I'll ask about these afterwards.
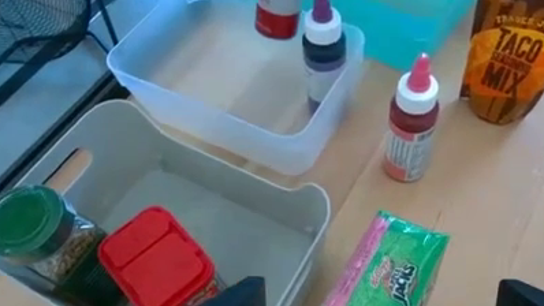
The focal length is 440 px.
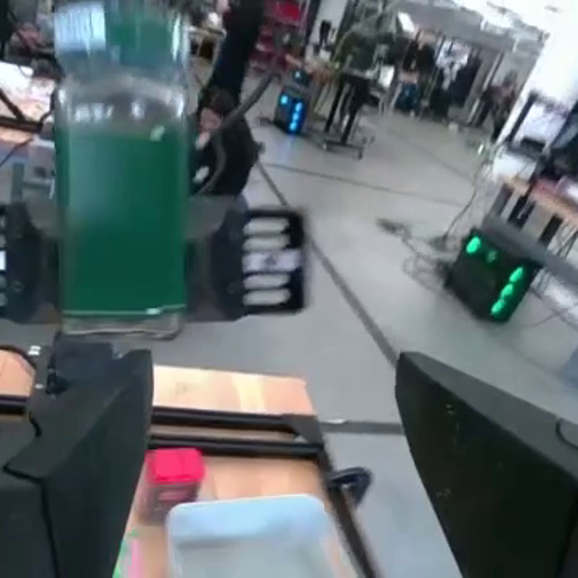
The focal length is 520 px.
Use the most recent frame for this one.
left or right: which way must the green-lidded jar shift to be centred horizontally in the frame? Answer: Right.
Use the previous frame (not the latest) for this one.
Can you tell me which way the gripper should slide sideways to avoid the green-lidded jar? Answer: Right.
